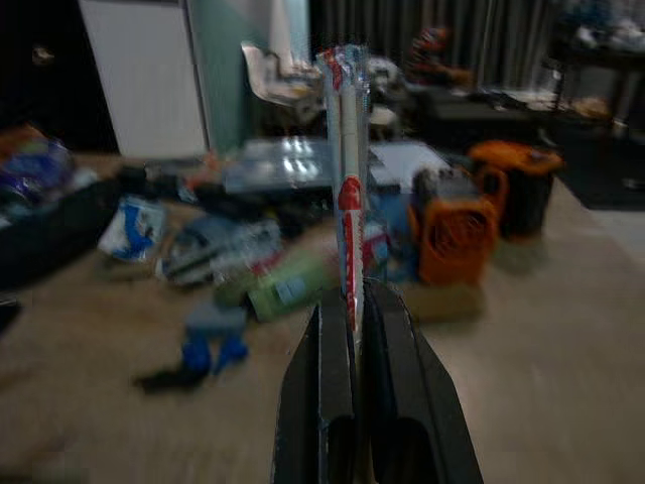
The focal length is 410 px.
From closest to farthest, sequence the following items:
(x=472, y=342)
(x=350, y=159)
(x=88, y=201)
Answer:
(x=350, y=159) → (x=472, y=342) → (x=88, y=201)

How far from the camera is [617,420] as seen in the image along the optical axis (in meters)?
0.233

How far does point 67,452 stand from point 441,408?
0.811 feet

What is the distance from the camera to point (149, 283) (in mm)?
367

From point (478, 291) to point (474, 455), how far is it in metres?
0.301

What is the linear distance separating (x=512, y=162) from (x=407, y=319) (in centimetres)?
33.4

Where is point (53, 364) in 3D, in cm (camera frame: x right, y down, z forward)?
(-19.1, 9.1, 29.0)

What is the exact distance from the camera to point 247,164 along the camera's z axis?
0.537 m

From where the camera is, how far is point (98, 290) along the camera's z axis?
0.363 m

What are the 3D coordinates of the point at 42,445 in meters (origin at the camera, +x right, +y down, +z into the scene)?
(-0.160, 0.119, 0.234)

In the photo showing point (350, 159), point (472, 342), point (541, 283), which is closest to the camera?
point (350, 159)

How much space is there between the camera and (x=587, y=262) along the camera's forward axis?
1.259 feet

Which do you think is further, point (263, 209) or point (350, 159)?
point (263, 209)

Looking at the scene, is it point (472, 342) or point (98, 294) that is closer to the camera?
point (472, 342)

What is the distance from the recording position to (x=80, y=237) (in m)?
0.417

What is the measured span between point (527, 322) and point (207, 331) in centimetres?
24.0

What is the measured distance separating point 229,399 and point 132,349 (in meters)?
0.094

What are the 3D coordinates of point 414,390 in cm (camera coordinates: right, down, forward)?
(1.6, 2.6, 6.9)

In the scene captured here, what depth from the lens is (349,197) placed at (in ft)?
0.358

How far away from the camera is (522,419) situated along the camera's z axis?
23.5 cm

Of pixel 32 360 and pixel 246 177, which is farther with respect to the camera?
pixel 246 177

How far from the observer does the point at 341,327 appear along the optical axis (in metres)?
0.085

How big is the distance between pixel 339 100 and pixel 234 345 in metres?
0.214
